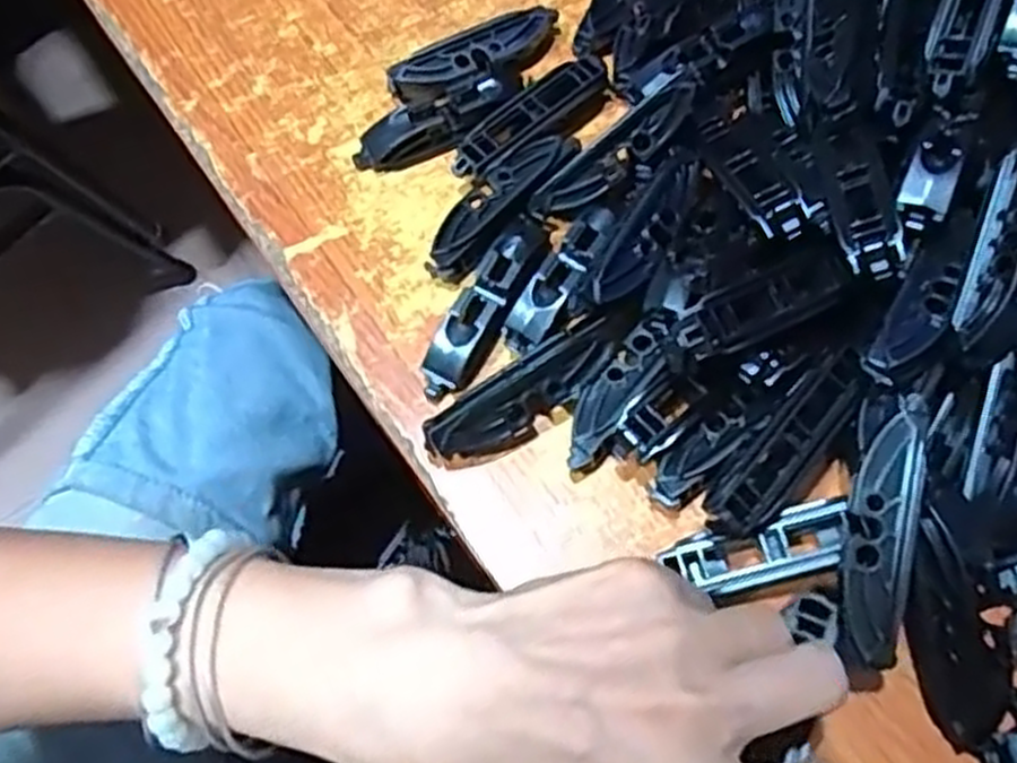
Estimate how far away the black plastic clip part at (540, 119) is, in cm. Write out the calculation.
Endpoints: (453, 167), (607, 74)
Real size: about 7.6 cm
Apparent size = sqrt((607 - 453)^2 + (167 - 74)^2) = 180 px
Focal length: about 890 px
Depth = focal length * real size / apparent size = 890 * 7.6 / 180 = 37.6 cm
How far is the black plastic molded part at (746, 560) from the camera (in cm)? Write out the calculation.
Endpoints: (658, 560), (847, 507)
Real size: about 6.5 cm
Apparent size = sqrt((847 - 658)^2 + (560 - 507)^2) = 196 px
Depth = focal length * real size / apparent size = 890 * 6.5 / 196 = 29.5 cm
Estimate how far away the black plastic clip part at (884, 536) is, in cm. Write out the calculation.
Endpoints: (914, 396), (873, 679)
Real size: about 8.7 cm
Apparent size = sqrt((914 - 873)^2 + (679 - 396)^2) = 286 px
Depth = focal length * real size / apparent size = 890 * 8.7 / 286 = 27.1 cm
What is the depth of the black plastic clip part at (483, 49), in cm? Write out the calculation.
Endpoints: (388, 84), (557, 28)
Real size: about 7.9 cm
Apparent size = sqrt((557 - 388)^2 + (84 - 28)^2) = 178 px
Depth = focal length * real size / apparent size = 890 * 7.9 / 178 = 39.5 cm
